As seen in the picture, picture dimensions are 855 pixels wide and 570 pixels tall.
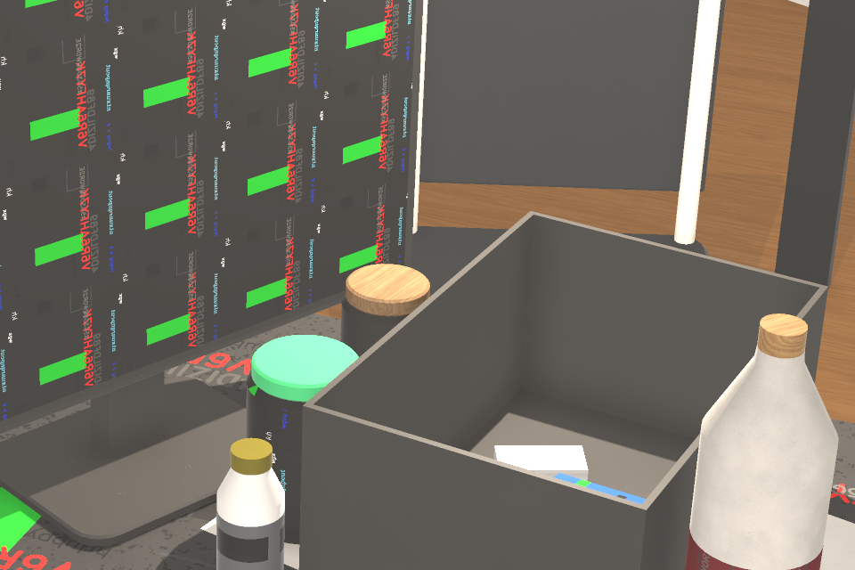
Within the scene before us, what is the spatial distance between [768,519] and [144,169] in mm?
563

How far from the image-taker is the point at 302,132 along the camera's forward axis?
1812mm

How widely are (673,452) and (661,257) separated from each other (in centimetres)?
16.5

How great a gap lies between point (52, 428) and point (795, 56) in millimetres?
3430

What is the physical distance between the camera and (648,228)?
13.759ft

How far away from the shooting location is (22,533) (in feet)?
5.667

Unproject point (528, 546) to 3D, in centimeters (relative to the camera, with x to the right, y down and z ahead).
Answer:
(6.9, 17.8, 153.8)

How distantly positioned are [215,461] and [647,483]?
13.72 inches

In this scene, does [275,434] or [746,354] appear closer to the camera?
[275,434]

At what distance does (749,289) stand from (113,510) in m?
0.534

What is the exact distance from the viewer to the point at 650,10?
2937mm

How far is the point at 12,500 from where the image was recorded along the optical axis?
1768mm

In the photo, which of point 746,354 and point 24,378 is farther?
point 746,354

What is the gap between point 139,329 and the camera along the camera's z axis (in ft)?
5.793

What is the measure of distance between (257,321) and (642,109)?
124.9cm

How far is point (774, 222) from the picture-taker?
4243mm

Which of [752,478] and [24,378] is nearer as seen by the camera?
[752,478]

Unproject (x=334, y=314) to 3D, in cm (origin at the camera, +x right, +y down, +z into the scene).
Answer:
(-15.8, 5.1, 383.2)

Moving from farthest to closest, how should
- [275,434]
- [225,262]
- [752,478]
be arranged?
[225,262]
[275,434]
[752,478]

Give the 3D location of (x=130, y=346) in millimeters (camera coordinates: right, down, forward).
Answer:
(-232, 48, 1765)

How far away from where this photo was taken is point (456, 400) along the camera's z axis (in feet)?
5.994

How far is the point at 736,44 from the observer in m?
5.074

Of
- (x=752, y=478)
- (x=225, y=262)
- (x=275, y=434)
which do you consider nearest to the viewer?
(x=752, y=478)
